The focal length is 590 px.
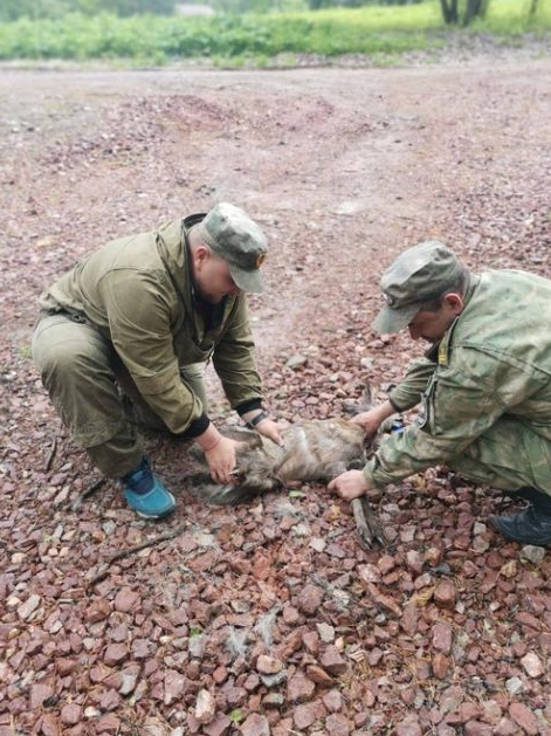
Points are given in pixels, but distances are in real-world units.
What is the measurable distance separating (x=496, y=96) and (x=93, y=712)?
1246 cm

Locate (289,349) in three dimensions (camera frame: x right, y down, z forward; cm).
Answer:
(11, -15, 478)

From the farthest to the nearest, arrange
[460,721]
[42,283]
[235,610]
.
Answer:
[42,283] > [235,610] > [460,721]

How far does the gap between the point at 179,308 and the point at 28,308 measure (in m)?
3.01

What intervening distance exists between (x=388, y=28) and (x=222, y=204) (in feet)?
65.0

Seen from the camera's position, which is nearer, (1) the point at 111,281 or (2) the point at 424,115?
(1) the point at 111,281

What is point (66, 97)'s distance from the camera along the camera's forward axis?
1100cm

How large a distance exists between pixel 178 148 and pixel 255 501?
7.35m

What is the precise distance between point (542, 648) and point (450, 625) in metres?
0.38

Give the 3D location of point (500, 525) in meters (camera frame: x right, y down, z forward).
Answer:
(1.14, 0.80, 2.99)

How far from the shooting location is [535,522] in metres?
2.87

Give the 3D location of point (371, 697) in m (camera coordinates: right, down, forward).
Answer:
(0.39, 1.36, 2.41)

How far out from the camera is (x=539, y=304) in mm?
2519

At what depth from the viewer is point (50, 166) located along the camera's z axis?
833 centimetres

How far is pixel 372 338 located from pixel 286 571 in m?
2.36

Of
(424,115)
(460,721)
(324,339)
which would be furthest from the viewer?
(424,115)

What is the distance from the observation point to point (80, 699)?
2.47 metres

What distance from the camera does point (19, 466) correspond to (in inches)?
146

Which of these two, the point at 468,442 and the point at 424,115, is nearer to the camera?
the point at 468,442

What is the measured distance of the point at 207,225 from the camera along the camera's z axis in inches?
109

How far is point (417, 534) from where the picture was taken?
306 cm

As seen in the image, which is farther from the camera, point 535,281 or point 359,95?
point 359,95

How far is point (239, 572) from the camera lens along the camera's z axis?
293 centimetres
